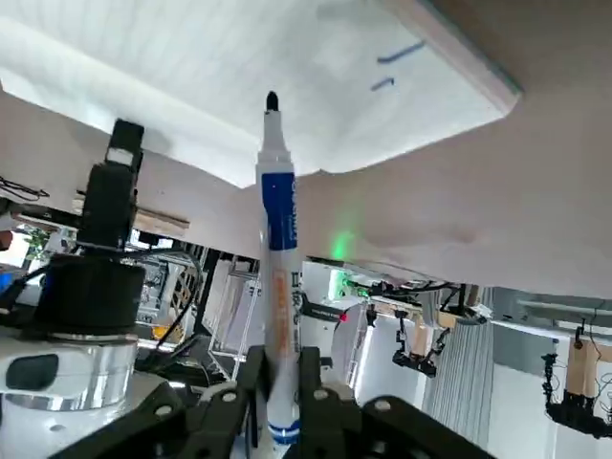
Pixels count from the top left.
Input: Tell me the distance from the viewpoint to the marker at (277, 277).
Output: Close to 5.2 in.
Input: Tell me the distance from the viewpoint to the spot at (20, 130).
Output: Close to 15.8 in.
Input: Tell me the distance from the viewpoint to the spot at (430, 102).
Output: Close to 6.5 in.
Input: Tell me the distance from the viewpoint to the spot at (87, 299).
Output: Close to 11.1 in.
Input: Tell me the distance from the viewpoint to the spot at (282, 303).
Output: Close to 5.2 in.
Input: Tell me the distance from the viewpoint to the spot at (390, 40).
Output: Close to 5.2 in.
